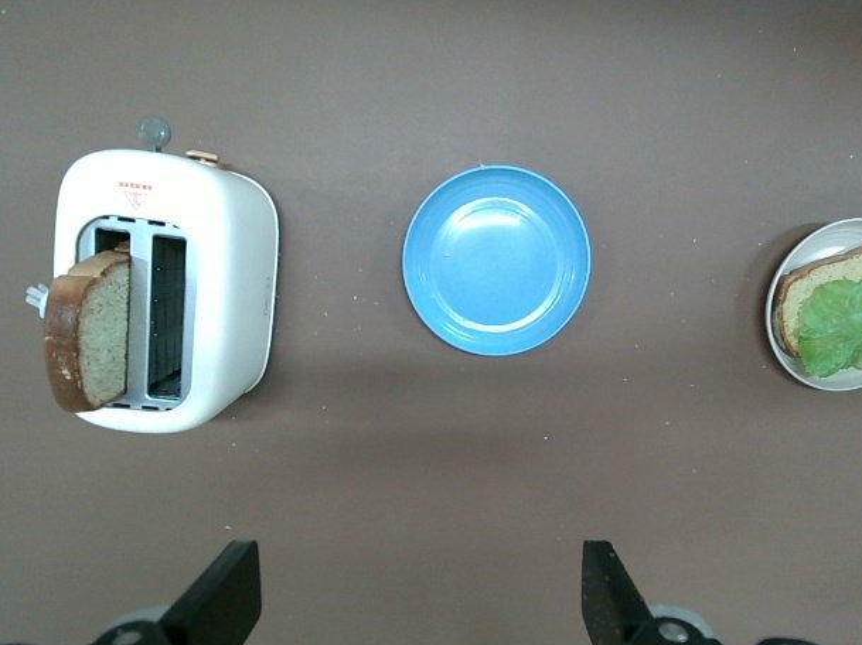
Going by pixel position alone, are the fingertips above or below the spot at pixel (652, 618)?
Above.

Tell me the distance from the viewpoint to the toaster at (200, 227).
About 416 mm.

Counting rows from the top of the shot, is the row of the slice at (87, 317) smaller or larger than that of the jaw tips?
Smaller.

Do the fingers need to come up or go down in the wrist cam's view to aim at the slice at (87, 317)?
Up.

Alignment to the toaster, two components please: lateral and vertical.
Left 187 mm, up 130 mm.

